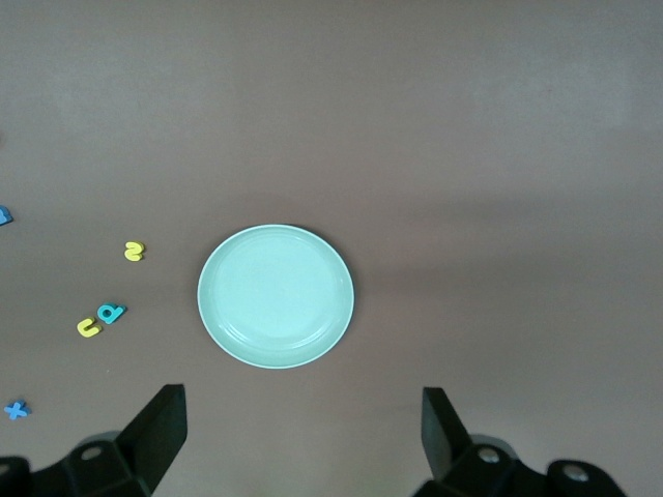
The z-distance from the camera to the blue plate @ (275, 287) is 21 in.
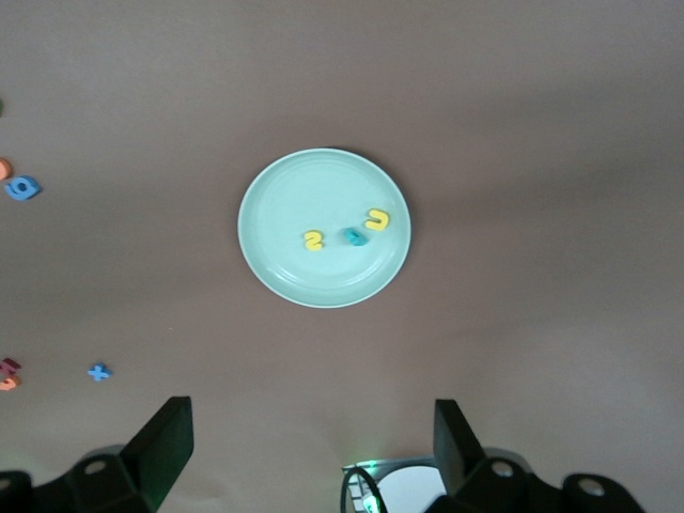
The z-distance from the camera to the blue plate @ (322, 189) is 19 in.
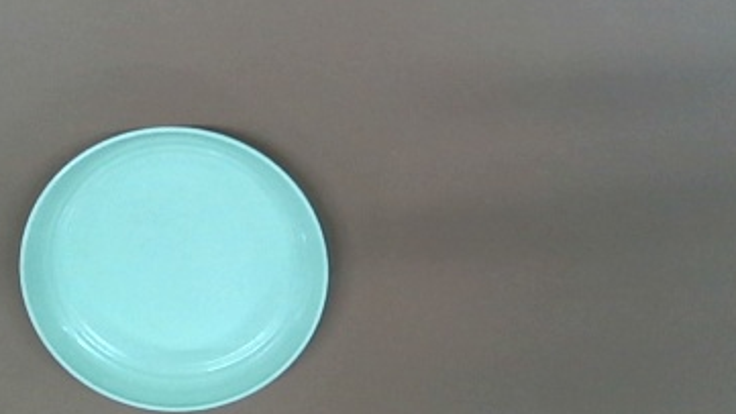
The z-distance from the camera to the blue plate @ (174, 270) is 21 in.
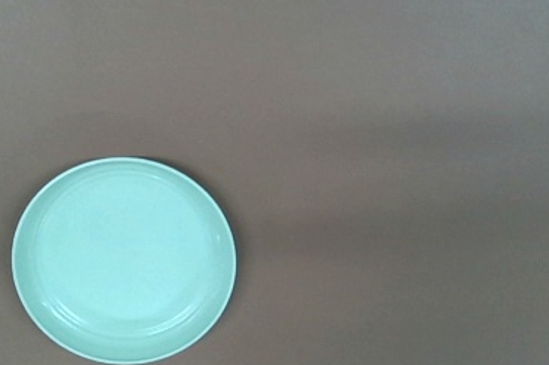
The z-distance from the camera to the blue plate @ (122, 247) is 21 in.
